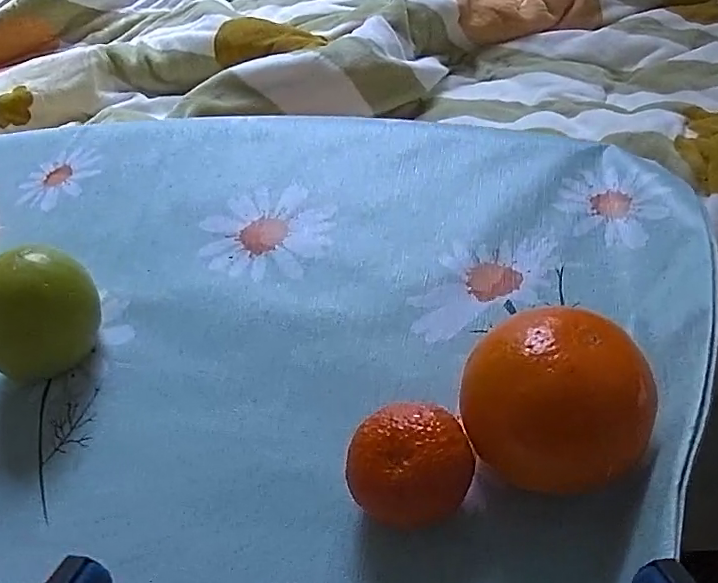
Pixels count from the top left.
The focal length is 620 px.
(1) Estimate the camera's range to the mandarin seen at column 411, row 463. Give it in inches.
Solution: About 6.4 inches from the camera.
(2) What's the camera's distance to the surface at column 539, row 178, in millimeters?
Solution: Looks like 280 millimeters.
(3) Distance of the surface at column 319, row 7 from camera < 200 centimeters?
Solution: Yep.
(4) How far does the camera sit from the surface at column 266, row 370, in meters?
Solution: It's about 0.223 meters away.
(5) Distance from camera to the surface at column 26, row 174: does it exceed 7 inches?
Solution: Yep.
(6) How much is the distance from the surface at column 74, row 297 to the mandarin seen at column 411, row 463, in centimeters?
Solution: Around 14.4 centimeters, point to point.
